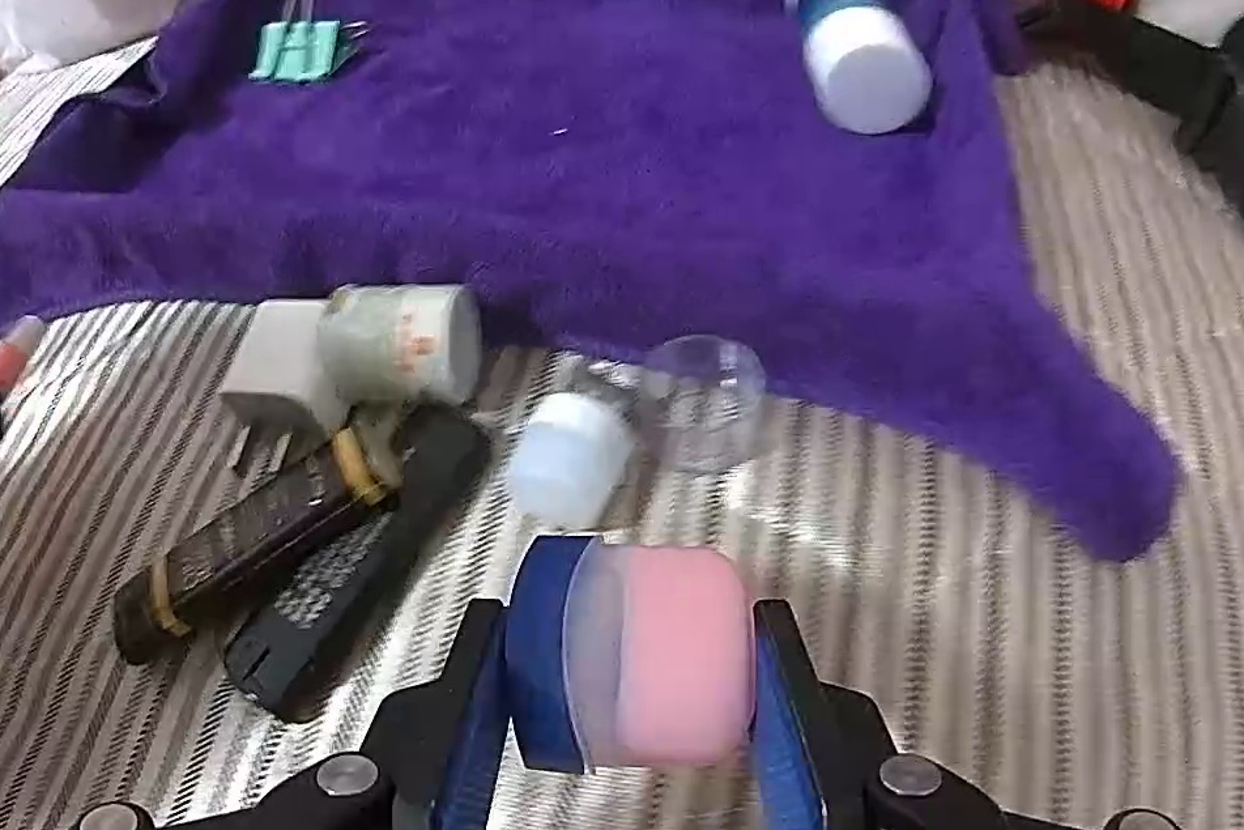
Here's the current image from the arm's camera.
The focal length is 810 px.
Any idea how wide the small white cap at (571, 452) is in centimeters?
Maybe 2.3 cm.
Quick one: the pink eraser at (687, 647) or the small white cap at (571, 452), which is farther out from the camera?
The small white cap is further.
